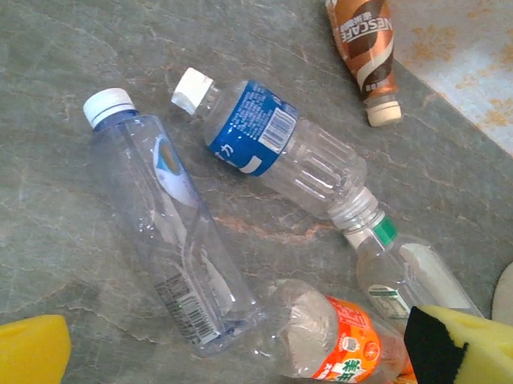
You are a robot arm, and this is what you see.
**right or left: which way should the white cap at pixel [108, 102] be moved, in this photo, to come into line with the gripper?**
right

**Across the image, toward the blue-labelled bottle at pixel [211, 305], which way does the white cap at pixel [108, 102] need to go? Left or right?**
right

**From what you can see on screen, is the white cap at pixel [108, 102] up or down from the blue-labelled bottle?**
up

